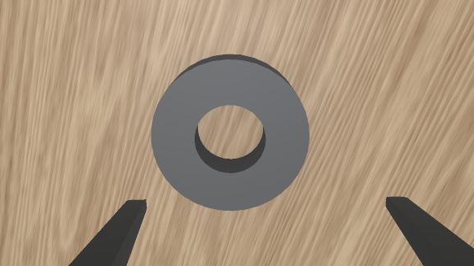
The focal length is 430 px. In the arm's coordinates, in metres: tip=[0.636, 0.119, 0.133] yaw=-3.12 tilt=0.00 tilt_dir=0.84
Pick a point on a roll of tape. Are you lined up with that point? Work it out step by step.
Roll of tape: pixel (216, 172)
Where the gripper would land: (256, 139)
Offset right in the picture ≈ -0.019 m
Offset up in the picture ≈ -0.009 m
Picture right, in the arm's axes = (cos(yaw), sin(yaw)) = (cos(-3.12), sin(-3.12)) = (-1.000, -0.022)
Picture up, in the arm's axes = (-sin(yaw), cos(yaw)) = (0.022, -1.000)
Move = offset right · picture right + offset up · picture up = -0.019 · (-1.000, -0.022) + (-0.009) · (0.022, -1.000) = (0.019, 0.009) m
New position = tip + move = (0.636, 0.119) + (0.019, 0.009) = (0.655, 0.128) m
Length of the move = √(0.019² + 0.009²) = 0.021 m
Lined up (within 0.02 m)? 0.021 ≥ 0.02, so no
